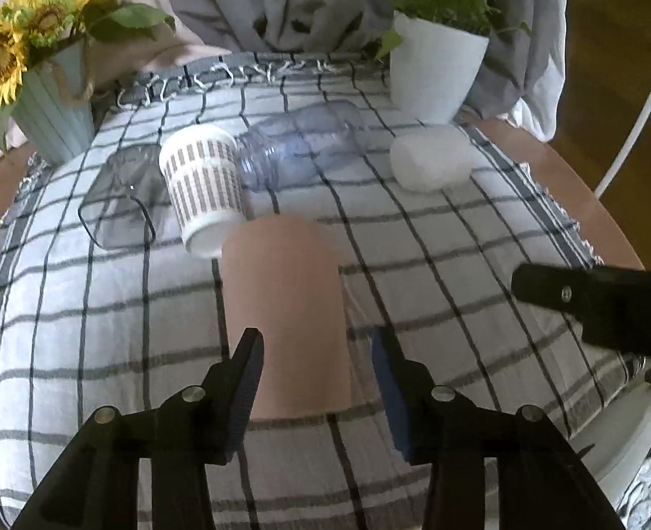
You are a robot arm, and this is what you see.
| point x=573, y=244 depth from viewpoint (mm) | 281 |
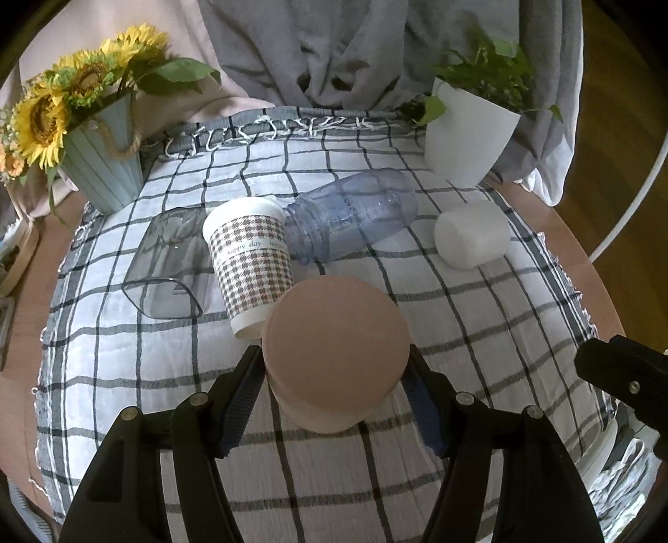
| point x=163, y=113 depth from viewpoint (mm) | 300 |
